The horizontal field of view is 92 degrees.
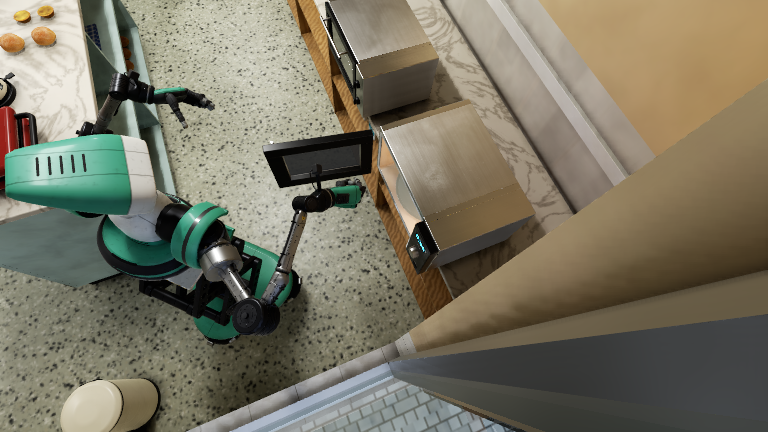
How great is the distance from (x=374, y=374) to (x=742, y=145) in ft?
3.911

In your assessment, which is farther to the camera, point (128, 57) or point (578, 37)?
point (128, 57)

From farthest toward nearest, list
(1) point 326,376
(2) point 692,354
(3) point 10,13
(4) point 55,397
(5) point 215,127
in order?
(5) point 215,127
(4) point 55,397
(3) point 10,13
(1) point 326,376
(2) point 692,354

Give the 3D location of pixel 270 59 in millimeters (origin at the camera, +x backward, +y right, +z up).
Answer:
(-2892, -880, 1213)

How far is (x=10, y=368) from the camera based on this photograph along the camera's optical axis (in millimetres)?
2007

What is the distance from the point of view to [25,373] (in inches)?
78.81

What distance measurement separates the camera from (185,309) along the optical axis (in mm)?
1426

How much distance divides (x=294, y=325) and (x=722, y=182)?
2.239 meters

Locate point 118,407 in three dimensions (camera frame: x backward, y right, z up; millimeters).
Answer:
(-1654, -1177, -849)

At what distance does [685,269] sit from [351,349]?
2.149 m

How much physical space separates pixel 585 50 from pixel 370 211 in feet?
5.038

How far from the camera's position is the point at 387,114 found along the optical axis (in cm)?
167.3

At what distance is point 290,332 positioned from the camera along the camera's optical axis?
2.157 m

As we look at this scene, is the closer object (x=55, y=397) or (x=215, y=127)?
(x=55, y=397)

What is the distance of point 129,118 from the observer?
6.910 ft

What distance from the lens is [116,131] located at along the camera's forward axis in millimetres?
2070

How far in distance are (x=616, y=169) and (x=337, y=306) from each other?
159.8cm

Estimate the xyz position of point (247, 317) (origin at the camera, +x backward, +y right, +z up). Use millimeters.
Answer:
(-939, -343, -255)

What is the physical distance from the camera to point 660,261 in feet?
0.523

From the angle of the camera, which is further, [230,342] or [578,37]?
[230,342]

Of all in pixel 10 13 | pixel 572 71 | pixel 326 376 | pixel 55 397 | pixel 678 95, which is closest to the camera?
pixel 678 95

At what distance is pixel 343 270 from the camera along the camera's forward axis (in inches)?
90.93

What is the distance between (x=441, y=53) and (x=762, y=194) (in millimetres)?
1890
